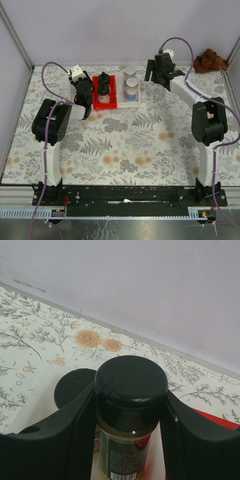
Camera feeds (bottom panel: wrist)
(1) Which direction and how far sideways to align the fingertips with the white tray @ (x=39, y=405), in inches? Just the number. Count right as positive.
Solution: -4.2
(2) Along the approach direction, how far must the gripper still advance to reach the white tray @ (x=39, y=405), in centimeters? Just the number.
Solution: 4.1
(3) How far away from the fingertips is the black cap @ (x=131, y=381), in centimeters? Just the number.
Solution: 3.4
